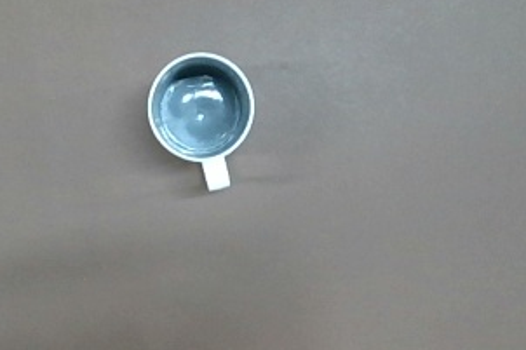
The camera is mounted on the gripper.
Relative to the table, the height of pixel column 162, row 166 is 0.0 cm.
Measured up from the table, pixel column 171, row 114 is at 2.3 cm.
